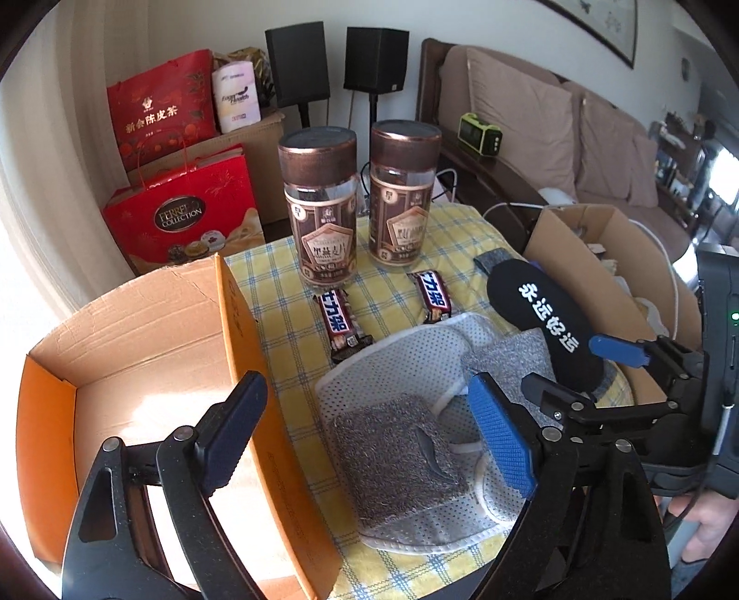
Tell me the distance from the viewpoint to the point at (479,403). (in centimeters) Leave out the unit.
10
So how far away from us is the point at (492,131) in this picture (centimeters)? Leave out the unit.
59
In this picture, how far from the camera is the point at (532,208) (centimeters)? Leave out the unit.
49
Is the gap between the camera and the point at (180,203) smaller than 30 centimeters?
nope
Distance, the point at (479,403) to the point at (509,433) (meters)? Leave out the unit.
0.03
